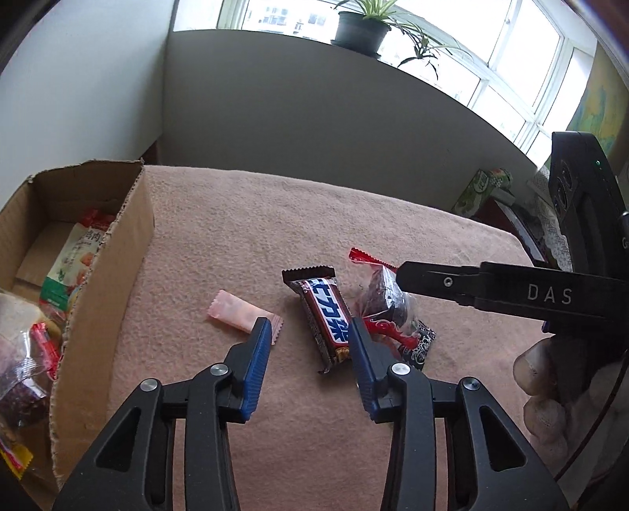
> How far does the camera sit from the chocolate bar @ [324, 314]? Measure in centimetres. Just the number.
15.2
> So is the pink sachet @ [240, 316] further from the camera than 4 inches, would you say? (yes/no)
yes
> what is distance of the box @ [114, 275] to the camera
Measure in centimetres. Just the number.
10.6
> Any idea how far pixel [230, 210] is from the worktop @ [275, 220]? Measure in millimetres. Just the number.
44
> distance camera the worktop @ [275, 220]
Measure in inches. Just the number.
8.8
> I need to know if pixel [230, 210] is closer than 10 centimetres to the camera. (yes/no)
no
